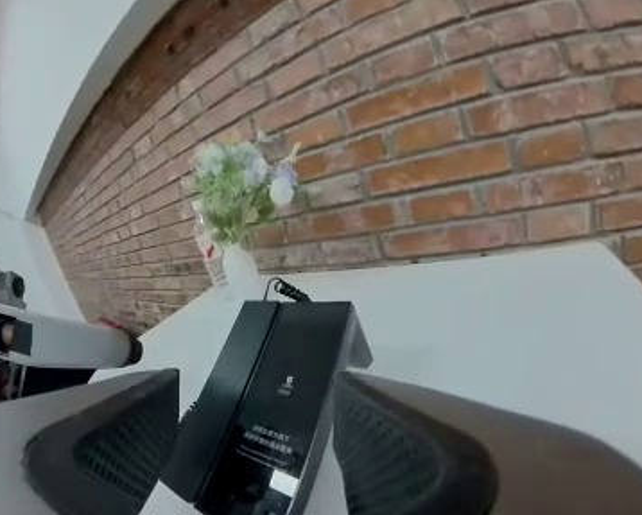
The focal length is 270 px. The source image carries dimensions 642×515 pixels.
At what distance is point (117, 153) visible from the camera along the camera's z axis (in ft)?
2.44

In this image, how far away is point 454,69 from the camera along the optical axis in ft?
1.18

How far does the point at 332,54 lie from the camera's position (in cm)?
41.0

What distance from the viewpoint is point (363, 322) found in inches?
16.15

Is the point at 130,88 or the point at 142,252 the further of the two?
the point at 142,252

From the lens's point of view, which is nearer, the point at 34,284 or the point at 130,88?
the point at 130,88

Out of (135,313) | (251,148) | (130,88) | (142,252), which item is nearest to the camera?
(251,148)

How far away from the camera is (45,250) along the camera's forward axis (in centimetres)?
160.5

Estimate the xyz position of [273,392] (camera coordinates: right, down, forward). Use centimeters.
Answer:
(-3.3, 10.6, 20.1)

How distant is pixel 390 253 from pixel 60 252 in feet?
7.98

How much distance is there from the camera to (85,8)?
368mm

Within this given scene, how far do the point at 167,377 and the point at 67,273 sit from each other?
8.443 feet

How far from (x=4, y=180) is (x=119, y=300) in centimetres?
190.8

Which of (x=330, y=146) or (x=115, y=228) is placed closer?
(x=330, y=146)

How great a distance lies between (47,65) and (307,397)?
1.27 metres

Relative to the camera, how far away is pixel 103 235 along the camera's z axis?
102.7 cm

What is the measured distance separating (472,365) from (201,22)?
0.79 meters

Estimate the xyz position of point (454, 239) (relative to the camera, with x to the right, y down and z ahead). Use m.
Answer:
(0.231, -0.028, 0.467)

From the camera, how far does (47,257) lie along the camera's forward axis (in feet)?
5.29

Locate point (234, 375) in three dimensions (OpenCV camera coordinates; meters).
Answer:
(-0.073, 0.106, 0.222)

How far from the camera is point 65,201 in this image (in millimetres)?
1130

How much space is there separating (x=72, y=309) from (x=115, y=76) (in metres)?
2.19

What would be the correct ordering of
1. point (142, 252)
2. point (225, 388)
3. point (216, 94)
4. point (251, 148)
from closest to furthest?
point (225, 388) < point (251, 148) < point (216, 94) < point (142, 252)
